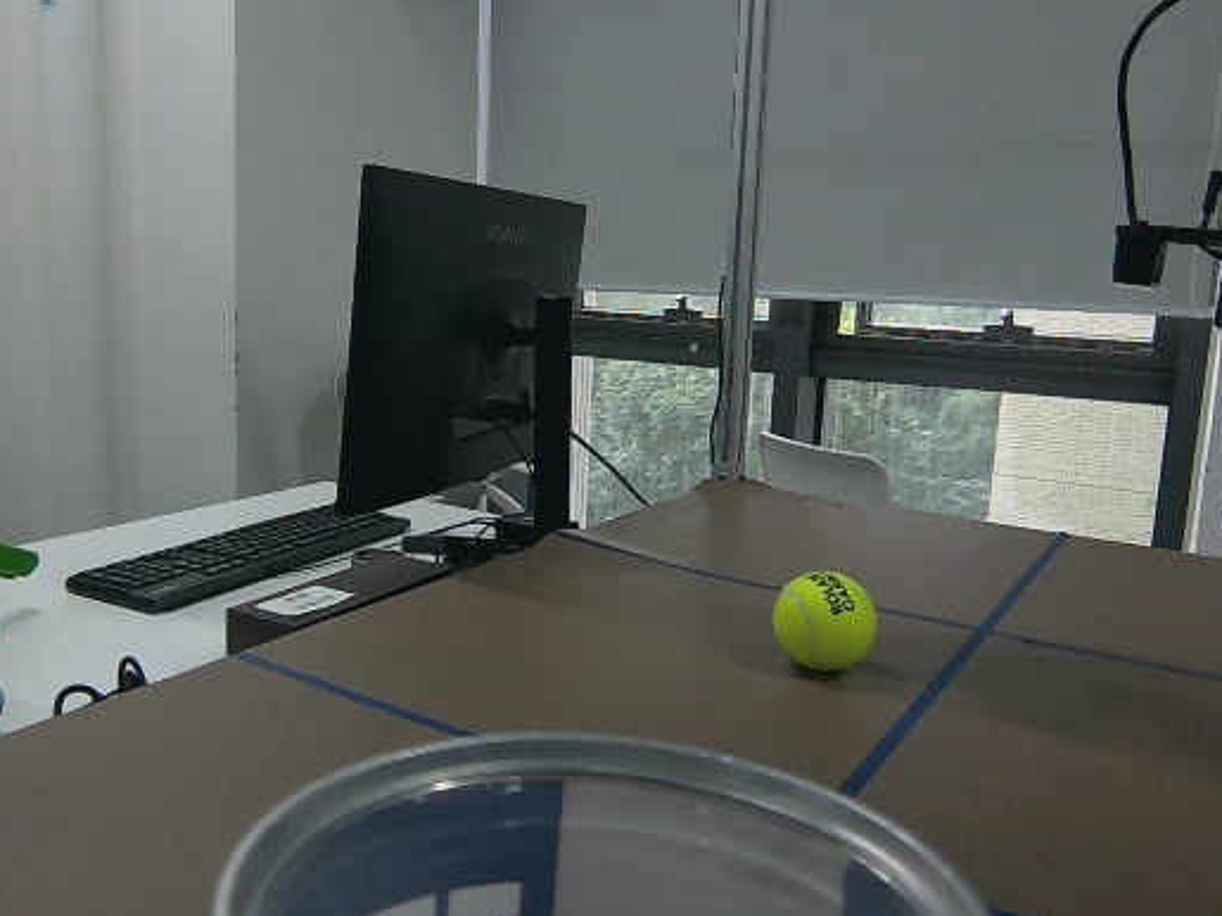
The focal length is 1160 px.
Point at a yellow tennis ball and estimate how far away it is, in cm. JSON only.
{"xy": [822, 613], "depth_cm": 77.4}
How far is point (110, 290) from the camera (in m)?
2.652
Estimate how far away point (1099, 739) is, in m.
0.702
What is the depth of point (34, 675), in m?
0.980
